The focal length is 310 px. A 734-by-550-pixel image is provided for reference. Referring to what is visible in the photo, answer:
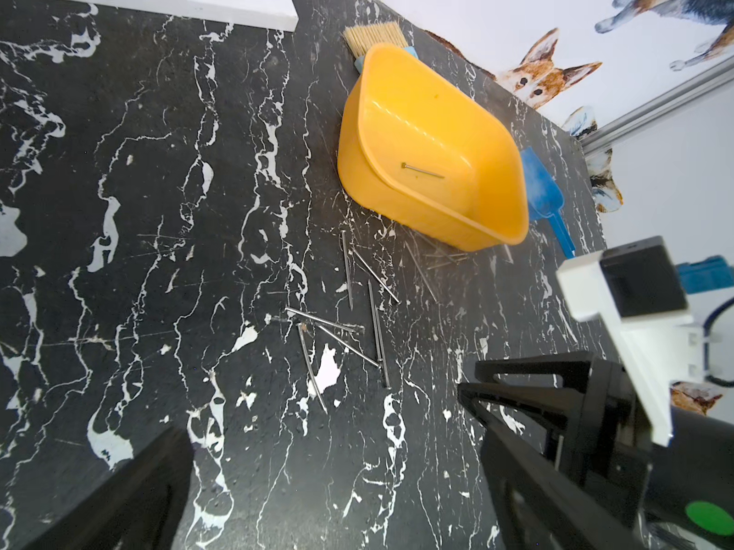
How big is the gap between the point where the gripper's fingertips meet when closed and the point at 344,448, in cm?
18.2

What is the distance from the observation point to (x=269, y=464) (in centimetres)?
22.1

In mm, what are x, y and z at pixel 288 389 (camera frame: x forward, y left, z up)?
(240, 63, -85)

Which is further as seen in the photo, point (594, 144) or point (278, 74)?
point (594, 144)

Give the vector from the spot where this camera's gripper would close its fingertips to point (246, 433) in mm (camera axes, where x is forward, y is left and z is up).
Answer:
(120, 79, -58)

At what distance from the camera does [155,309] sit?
20.0 cm

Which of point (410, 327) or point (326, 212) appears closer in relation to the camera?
point (326, 212)

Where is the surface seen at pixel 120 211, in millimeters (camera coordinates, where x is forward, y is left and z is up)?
(201, 175, 42)

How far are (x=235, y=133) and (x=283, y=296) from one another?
14.5cm

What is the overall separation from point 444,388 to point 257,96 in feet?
1.09

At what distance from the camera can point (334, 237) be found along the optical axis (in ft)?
0.98

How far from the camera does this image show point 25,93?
18.3 cm

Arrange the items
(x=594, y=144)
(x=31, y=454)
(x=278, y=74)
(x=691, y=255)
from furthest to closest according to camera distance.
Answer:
(x=594, y=144), (x=691, y=255), (x=278, y=74), (x=31, y=454)

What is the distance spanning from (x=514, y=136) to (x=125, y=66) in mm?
571

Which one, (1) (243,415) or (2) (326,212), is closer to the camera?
(1) (243,415)

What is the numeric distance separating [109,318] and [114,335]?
0.035ft

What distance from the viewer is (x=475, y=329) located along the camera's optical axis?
38.4 cm

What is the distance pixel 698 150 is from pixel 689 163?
2.4 cm

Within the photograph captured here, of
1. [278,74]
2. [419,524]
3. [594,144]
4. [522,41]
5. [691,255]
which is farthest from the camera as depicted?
[594,144]

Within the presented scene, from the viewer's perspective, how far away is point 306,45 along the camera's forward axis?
0.34m

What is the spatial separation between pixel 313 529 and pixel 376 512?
5.7 cm

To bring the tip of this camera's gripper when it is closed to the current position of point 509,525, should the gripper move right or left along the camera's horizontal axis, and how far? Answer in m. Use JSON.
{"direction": "right", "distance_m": 0.047}

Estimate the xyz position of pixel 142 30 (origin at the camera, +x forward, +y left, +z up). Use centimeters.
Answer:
(23.8, 18.9, 19.4)

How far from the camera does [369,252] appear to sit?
319mm

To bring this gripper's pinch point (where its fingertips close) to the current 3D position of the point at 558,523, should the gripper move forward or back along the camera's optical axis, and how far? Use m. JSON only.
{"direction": "back", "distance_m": 0.023}

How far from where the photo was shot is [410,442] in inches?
11.60

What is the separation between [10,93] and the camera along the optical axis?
0.18 m
